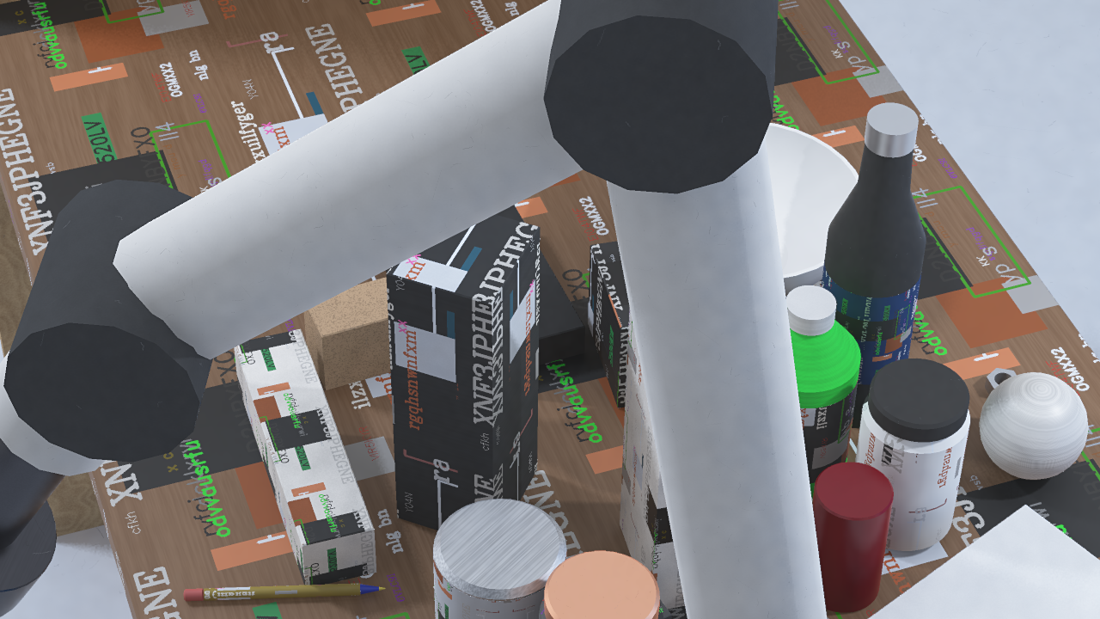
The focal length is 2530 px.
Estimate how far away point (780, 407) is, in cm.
100.4
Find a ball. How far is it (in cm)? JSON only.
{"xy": [1033, 425], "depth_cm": 154.6}
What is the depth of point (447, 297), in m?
1.413
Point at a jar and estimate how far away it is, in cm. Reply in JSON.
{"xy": [916, 446], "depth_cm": 148.0}
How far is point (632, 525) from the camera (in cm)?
152.0
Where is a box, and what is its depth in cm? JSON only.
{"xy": [465, 370], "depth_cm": 144.7}
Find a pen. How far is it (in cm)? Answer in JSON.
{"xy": [278, 591], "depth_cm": 151.0}
